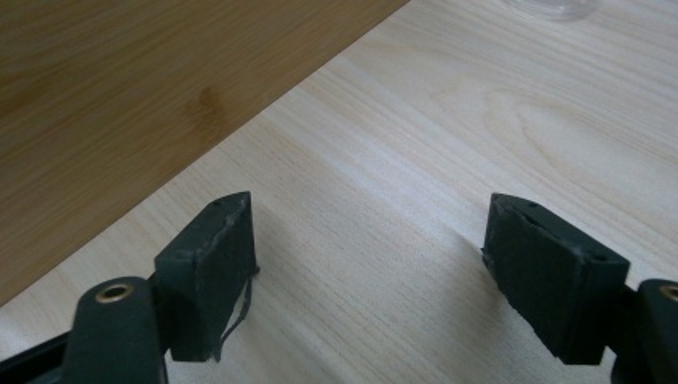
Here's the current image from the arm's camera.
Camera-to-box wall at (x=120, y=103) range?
It's about 0.090 m away.
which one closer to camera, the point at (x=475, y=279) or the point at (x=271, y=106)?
The point at (x=475, y=279) sits closer.
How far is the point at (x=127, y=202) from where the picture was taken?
0.110 m from the camera.
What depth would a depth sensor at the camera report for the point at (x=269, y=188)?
Maybe 0.118 m.
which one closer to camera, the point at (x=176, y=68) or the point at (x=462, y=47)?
The point at (x=176, y=68) is closer.
